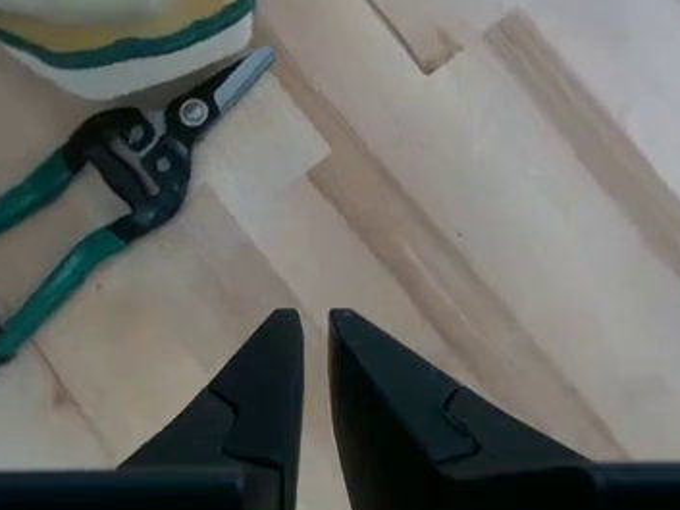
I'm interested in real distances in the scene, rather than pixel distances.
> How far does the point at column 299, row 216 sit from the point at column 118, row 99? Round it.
~0.08m
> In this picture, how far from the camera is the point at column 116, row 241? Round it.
0.22m.
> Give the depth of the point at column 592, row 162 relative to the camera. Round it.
I'd say 0.24m.
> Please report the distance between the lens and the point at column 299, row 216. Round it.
0.23m or so.
